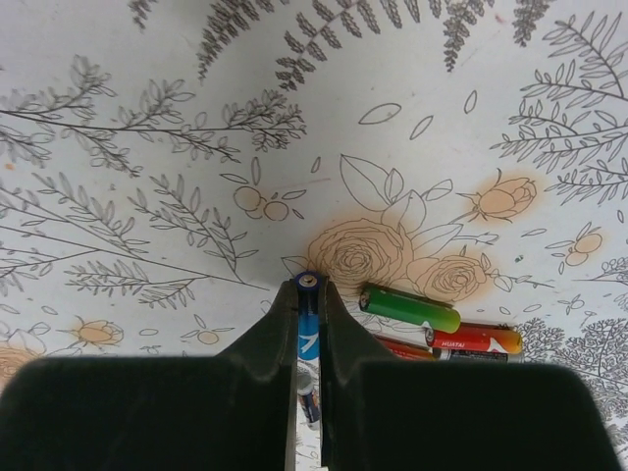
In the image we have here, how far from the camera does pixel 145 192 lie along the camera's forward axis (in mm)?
124

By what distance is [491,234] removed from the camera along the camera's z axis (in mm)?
141

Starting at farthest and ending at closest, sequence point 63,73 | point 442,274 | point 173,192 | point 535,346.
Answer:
point 535,346, point 442,274, point 173,192, point 63,73

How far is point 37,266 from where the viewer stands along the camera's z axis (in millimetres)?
142

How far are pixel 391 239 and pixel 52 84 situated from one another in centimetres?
11.4

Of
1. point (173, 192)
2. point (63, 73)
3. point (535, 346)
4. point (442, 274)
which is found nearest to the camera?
point (63, 73)

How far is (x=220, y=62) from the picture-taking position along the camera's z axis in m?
0.101

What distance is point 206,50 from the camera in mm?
99

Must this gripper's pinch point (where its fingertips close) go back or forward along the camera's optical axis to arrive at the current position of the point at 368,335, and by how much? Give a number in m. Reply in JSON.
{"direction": "back", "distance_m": 0.057}

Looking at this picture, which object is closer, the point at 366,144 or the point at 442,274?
the point at 366,144

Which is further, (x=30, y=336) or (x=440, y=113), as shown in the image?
(x=30, y=336)

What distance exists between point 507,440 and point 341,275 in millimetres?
122

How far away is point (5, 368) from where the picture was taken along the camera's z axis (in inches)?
7.09

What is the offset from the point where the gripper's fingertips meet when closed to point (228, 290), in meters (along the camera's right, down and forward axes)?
(-0.033, 0.001, 0.005)

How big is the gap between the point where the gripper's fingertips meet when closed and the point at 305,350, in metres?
0.028

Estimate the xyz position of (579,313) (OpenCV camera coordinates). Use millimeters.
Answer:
(120, 33, 172)

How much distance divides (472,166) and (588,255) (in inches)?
2.76

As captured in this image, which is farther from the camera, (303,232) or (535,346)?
(535,346)

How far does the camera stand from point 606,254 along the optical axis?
0.150 meters

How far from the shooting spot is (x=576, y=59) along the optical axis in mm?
104

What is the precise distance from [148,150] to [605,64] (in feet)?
0.434

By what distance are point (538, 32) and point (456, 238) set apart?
2.71 inches

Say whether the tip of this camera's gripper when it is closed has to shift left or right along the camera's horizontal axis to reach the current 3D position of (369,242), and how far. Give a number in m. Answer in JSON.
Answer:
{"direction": "right", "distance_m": 0.022}

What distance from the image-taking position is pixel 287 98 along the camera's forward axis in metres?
0.107

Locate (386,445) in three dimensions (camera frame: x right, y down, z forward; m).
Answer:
(0.006, 0.016, 0.030)

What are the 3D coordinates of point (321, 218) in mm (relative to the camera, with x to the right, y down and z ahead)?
(2, -7, 134)

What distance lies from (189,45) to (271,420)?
91 mm
